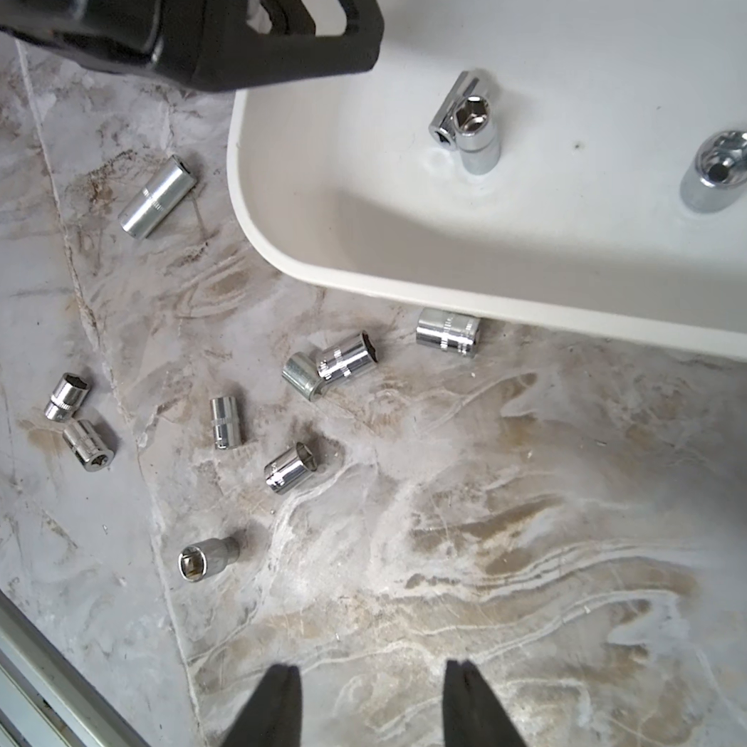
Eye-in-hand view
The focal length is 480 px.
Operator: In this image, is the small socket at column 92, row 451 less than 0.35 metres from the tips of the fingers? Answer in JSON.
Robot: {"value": true}
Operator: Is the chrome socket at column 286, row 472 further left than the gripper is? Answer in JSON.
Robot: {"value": true}
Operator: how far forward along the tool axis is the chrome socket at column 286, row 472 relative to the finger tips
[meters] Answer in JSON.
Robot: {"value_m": 0.128}
